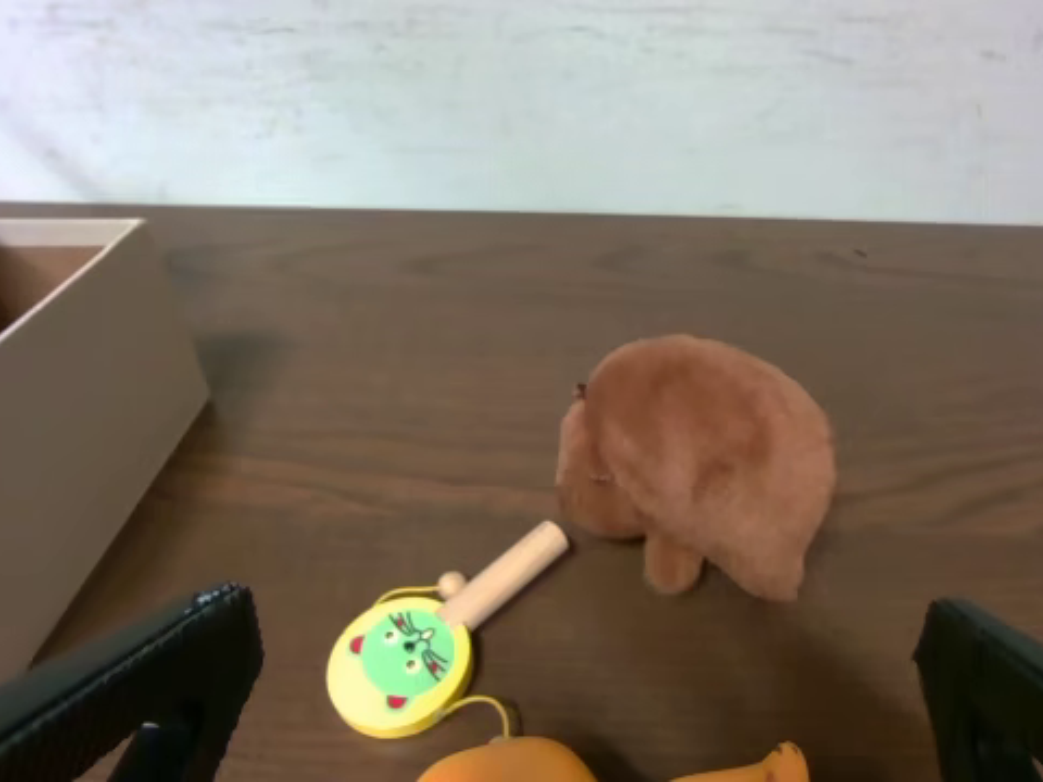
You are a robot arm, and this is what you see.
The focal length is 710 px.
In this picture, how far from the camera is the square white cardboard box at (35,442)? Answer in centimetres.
25.0 centimetres
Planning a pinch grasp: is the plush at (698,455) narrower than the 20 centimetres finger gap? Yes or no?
yes
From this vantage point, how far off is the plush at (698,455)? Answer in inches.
9.7 inches
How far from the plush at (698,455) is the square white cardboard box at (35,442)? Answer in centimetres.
23.6 centimetres
